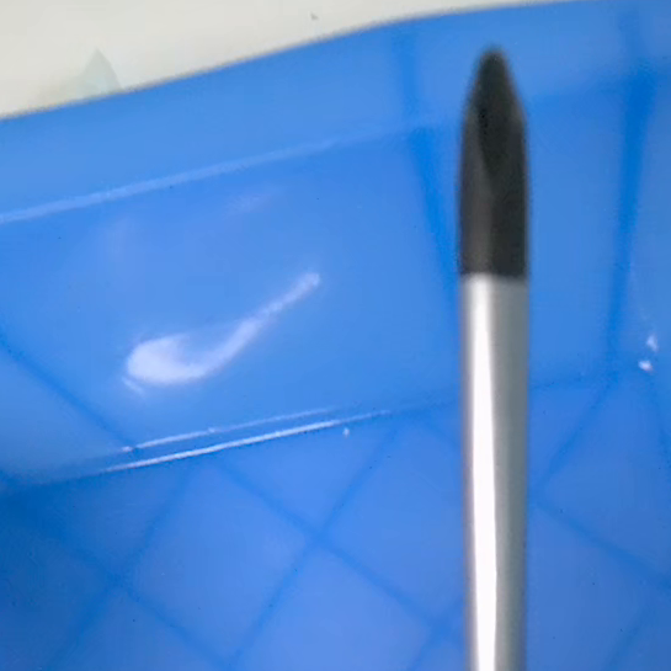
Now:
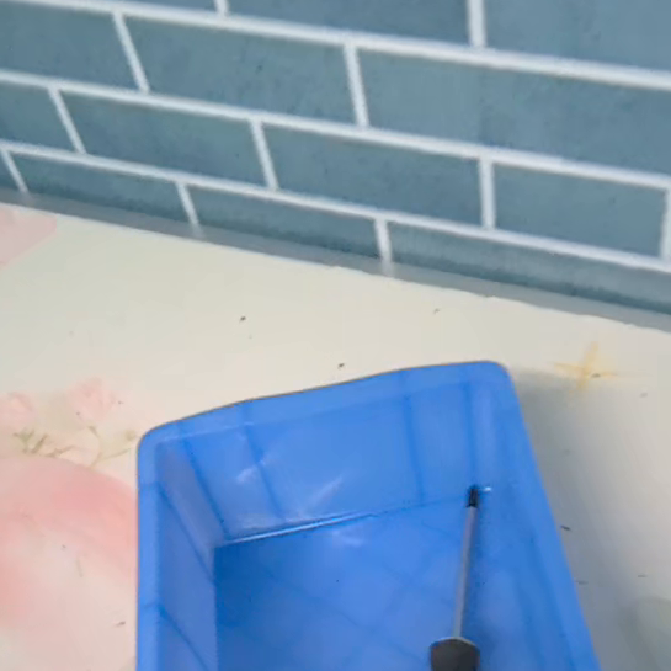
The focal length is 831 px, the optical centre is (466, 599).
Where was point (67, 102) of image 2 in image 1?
out of view
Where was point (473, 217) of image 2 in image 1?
out of view
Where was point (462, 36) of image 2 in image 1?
out of view
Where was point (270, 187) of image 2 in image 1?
out of view
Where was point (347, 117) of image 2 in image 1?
out of view
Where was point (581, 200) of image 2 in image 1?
out of view
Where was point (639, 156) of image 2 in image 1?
out of view
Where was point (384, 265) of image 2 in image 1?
out of view
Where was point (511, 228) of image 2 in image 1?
out of view
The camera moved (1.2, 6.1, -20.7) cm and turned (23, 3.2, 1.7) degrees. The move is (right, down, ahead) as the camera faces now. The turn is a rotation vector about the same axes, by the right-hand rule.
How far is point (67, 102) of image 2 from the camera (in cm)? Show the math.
Match in image 1: out of view, so can't triangulate
Depth ≈ 45.7 cm
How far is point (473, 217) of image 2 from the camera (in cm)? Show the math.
Match in image 1: out of view, so can't triangulate
Depth ≈ 42.5 cm
